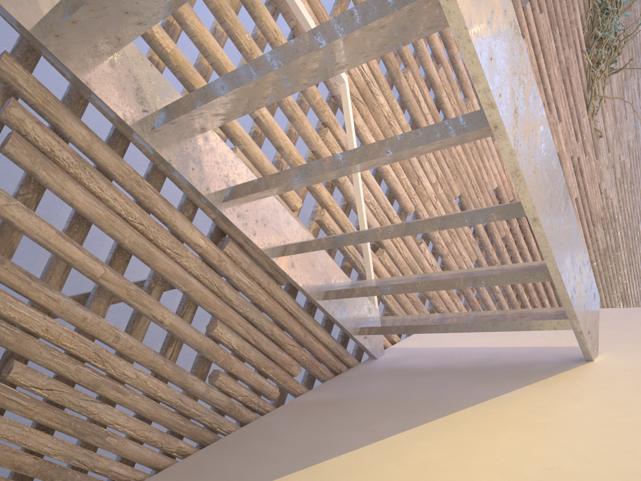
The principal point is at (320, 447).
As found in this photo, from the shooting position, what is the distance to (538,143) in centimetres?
67

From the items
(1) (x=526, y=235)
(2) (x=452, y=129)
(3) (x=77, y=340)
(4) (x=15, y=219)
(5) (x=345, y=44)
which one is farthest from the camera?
(1) (x=526, y=235)

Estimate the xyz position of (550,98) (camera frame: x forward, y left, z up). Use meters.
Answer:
(2.25, -1.01, 1.53)

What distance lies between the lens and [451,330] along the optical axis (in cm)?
111

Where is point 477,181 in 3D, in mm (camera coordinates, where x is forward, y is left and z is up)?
(1796, -547, 928)

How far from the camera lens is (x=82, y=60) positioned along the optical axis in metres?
0.72

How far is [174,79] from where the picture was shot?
2.58m

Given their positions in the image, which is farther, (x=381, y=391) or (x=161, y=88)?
(x=381, y=391)

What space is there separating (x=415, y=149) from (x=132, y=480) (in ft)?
2.18

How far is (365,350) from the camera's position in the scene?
133 cm

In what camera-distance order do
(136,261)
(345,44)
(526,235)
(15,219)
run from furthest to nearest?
(136,261), (526,235), (15,219), (345,44)

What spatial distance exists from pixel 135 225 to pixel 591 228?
3.04 m

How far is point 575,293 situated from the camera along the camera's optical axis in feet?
2.88

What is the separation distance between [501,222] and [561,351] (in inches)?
43.5

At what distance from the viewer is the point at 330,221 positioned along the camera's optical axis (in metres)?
1.20

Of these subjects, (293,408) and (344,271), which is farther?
(344,271)

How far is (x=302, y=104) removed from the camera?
118cm

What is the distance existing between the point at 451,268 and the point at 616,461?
123 centimetres

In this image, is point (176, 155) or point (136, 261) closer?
point (176, 155)

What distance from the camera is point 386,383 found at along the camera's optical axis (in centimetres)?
114

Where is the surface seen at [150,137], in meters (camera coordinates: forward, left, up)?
(0.81, 0.27, 0.48)

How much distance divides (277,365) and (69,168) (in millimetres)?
530

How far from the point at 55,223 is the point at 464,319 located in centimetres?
205
